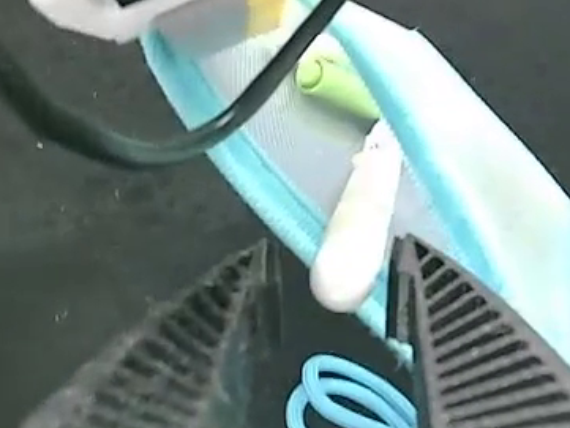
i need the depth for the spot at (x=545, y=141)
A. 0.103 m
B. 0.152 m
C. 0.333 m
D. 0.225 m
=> C. 0.333 m
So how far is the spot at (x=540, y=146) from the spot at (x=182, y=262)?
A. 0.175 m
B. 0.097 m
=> A. 0.175 m
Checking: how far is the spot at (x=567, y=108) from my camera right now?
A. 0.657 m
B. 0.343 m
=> B. 0.343 m
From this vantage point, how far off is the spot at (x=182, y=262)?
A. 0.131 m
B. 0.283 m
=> B. 0.283 m
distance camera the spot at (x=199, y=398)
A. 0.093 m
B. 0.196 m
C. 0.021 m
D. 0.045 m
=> A. 0.093 m
